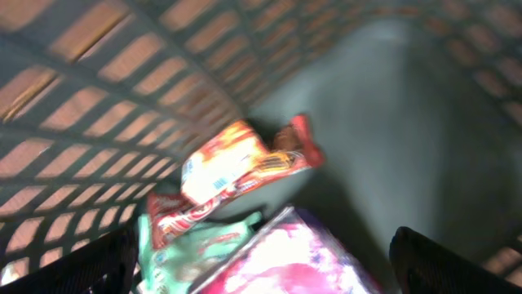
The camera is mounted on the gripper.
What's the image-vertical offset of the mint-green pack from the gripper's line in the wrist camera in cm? 12.8 down
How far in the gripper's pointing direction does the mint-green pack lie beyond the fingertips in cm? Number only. 9.6
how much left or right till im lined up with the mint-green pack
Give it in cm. 7.8 left
